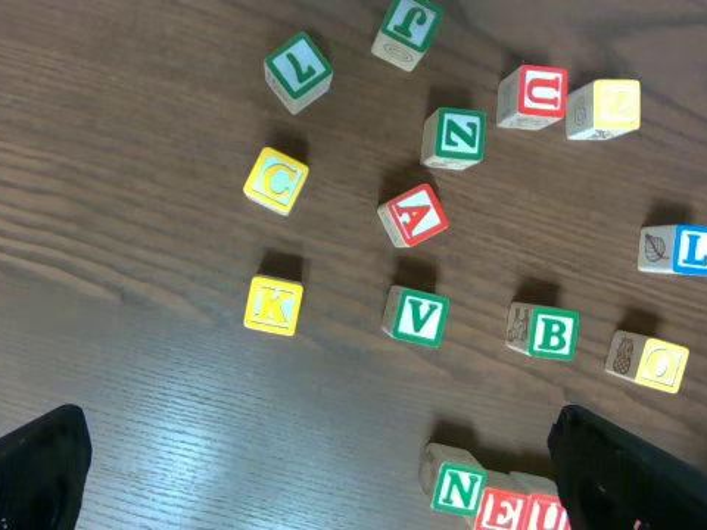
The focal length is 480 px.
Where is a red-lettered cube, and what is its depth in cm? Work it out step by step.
Pixel: (533, 89)
Edge pixels: (499, 95), (567, 99)
Span in pixels = sqrt((567 - 499)^2 + (99 - 95)^2) = 68 px
Real span: about 3.9 cm
Depth = focal length * real span / span in pixels = 480 * 3.9 / 68 = 27.5 cm
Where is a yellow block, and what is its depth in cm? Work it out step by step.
Pixel: (277, 175)
Edge pixels: (263, 205), (288, 157)
Span in pixels = sqrt((288 - 263)^2 + (205 - 157)^2) = 54 px
Real span: about 3.1 cm
Depth = focal length * real span / span in pixels = 480 * 3.1 / 54 = 27.6 cm
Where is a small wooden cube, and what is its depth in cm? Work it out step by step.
Pixel: (298, 68)
Edge pixels: (275, 91), (322, 55)
Span in pixels = sqrt((322 - 275)^2 + (91 - 55)^2) = 59 px
Real span: about 3.4 cm
Depth = focal length * real span / span in pixels = 480 * 3.4 / 59 = 27.7 cm
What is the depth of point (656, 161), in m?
0.32
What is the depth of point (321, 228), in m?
0.31
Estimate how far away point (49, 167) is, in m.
0.30
